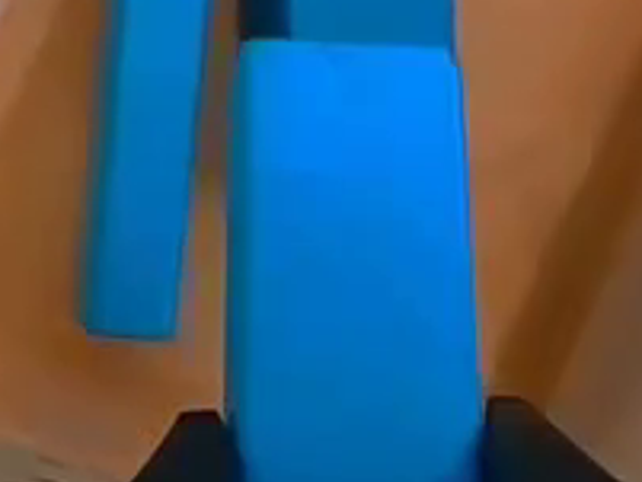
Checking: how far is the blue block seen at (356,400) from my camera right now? Its depth is about 3.9 in.
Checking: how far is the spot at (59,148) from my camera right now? Its depth is about 7.2 in.
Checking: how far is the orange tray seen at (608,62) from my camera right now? Its depth is about 8.7 in.
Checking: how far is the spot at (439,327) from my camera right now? Its depth is about 4.1 in.
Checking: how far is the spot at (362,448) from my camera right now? Its depth is about 3.8 in.
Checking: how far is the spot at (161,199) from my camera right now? Its depth is about 6.8 in.
